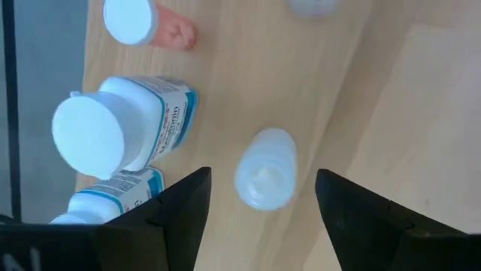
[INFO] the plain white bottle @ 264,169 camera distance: 137 mm.
